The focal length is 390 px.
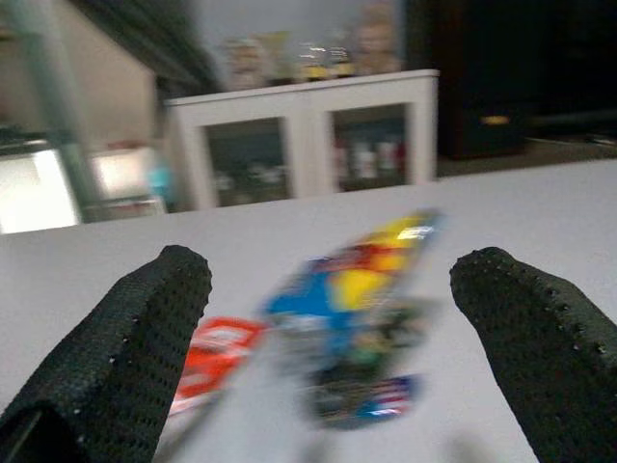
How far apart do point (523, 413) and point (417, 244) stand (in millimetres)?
184

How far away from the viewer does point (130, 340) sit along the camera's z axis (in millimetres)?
65

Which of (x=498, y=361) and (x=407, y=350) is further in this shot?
(x=407, y=350)

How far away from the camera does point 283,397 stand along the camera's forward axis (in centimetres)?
24.5

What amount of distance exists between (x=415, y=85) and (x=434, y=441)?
94.4cm

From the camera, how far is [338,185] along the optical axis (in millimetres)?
1083

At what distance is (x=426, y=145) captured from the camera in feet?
3.44

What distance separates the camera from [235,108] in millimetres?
970

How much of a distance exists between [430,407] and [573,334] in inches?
7.21

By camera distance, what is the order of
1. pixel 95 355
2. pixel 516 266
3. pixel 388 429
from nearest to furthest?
pixel 95 355, pixel 516 266, pixel 388 429

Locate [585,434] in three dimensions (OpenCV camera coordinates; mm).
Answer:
(45, 34, 64)

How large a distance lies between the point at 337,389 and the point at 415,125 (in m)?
0.92

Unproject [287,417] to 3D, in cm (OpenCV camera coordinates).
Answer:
(-1.2, 11.3, 23.2)

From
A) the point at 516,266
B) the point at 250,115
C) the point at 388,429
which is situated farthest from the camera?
the point at 250,115

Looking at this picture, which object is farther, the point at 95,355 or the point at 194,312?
the point at 194,312

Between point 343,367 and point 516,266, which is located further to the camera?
point 343,367

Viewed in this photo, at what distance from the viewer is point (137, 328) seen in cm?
6.7

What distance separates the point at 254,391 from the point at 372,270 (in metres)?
0.11

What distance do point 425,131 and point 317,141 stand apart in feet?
0.95

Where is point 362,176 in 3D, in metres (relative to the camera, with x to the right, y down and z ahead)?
(0.153, -0.144, 1.084)

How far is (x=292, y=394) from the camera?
0.25 metres

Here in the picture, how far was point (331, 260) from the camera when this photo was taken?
26.9 cm

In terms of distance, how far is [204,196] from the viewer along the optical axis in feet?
3.41
